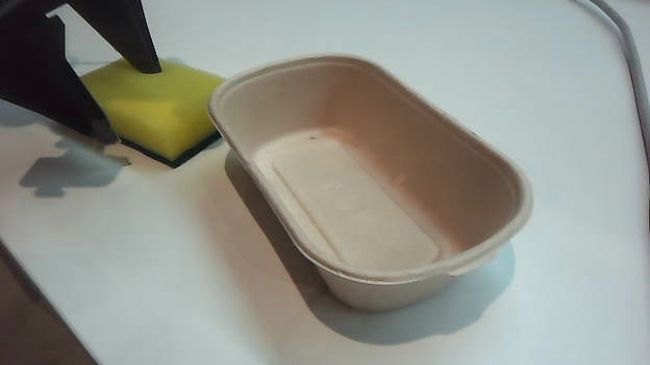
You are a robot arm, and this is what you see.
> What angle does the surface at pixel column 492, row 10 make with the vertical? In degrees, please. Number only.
90
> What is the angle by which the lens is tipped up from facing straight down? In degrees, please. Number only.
50
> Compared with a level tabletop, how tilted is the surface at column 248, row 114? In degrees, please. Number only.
78
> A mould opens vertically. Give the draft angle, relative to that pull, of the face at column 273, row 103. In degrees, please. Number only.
9
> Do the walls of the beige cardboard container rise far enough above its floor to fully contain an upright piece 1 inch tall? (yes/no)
yes
